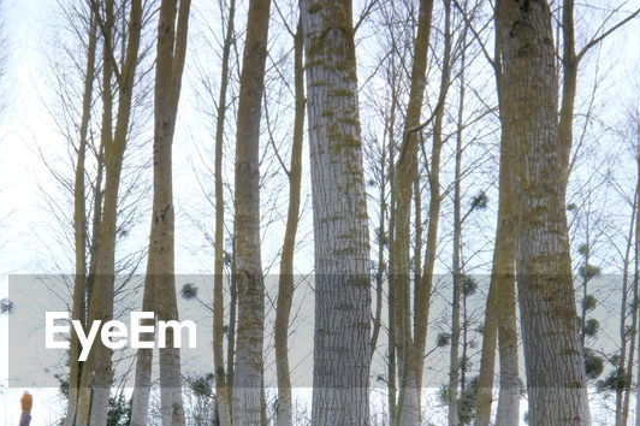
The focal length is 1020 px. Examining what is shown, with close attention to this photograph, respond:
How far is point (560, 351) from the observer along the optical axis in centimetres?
927

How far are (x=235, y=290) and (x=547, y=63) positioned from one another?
28.6 feet

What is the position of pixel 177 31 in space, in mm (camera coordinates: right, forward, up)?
(-2566, 18519, 3201)

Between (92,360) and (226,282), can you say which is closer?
(92,360)

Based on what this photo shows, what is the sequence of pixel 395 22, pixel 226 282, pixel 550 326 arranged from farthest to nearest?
pixel 226 282, pixel 395 22, pixel 550 326

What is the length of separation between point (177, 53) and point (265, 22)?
2214mm

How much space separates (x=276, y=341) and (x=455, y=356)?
7928 mm

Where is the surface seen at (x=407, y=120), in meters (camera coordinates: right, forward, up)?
(1.60, 19.54, 1.68)

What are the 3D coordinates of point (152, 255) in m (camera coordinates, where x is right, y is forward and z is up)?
(-2.96, 17.82, -0.75)

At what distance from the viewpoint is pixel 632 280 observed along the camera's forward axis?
29731 millimetres

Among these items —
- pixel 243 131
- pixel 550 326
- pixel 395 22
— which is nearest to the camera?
pixel 550 326

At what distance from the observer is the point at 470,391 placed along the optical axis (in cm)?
3323

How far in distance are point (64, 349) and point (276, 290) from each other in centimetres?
658

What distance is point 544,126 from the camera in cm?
969

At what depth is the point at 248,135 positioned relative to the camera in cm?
1643

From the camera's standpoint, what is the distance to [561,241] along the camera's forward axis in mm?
9556

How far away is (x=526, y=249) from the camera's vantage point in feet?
31.4

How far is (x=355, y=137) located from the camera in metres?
8.68

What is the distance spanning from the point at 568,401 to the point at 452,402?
1876 cm

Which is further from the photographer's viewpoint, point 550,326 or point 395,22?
point 395,22

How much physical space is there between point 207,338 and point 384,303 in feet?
22.9

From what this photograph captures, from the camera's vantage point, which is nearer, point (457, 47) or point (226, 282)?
point (457, 47)

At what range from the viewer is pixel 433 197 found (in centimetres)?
2154
